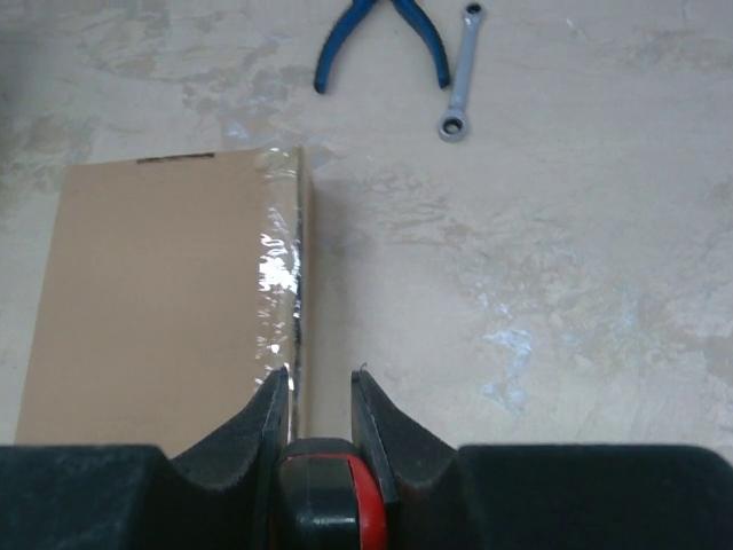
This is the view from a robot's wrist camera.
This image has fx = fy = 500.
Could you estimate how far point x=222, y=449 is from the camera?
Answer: 8.3 centimeters
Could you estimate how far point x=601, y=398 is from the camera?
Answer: 33.8 centimeters
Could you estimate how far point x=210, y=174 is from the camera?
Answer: 34.3 centimeters
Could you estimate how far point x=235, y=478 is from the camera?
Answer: 6.6 centimeters
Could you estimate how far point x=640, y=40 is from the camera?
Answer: 42.2 centimeters
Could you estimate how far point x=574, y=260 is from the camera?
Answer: 36.8 centimeters
